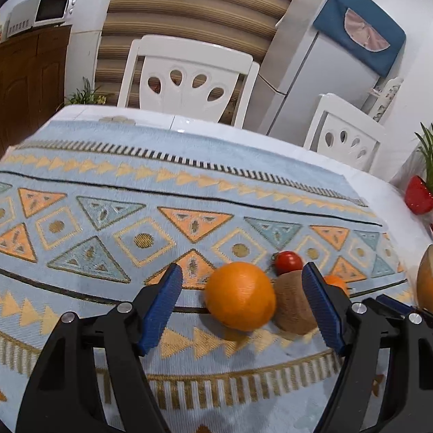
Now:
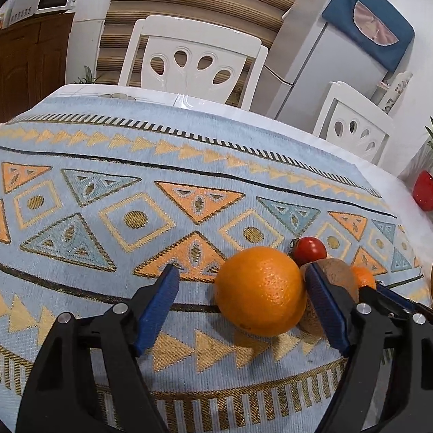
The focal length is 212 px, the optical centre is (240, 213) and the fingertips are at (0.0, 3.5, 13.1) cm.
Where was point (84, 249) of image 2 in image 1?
[103, 266]
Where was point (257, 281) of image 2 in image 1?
[235, 290]
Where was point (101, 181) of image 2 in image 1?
[112, 207]
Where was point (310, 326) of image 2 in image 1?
[287, 325]
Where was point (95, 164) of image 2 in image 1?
[105, 192]
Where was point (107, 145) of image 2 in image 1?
[114, 174]
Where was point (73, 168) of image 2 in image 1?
[87, 196]
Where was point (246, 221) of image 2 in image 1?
[234, 239]
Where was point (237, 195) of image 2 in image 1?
[227, 217]
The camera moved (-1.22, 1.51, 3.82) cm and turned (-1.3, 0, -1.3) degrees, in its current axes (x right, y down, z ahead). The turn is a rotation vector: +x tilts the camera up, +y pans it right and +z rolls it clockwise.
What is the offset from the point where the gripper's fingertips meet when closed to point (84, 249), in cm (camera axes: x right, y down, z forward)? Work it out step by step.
In image 1: (103, 266)
Lens distortion: too large to triangulate
Depth by eye ~ 11.8 cm
Right of the camera ~ -11.1 cm
Down from the camera ~ 2.6 cm
Offset = (right, down, depth) - fingertips = (-11.1, 2.6, 11.8) - (0.0, 3.5, 13.1) = (-11.1, -0.9, -1.3) cm
Between the fingers? no
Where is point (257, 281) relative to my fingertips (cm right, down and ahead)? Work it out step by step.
In image 1: (235, 290)
Lens distortion: small
Without the rotation = (235, 290) rotated by (1.3, 0, 1.3) degrees = (233, 284)
Parallax in x = 233 - 257 = -24 px
Pixels from centre = 233 - 240 = -7 px
Depth = (focal length * move right - pixels from centre * move ahead) / parallax = (212 * (-1.22) - (-7) * 3.82) / (-24) = (-258.64 - (-26.74)) / (-24) = -231.9 / (-24) = 9.7 cm
Right of the camera = (x - centre x) * depth / focal length = (257 - 240) * 9.7 / 212 = 0.8 cm
Down from the camera = (y - centre y) * depth / focal length = (281 - 213) * 9.7 / 212 = 3.1 cm
Offset = (right, down, depth) - fingertips = (0.8, 3.1, 9.7) - (0.0, 3.5, 13.1) = (0.8, -0.4, -3.4) cm
Between the fingers? maybe
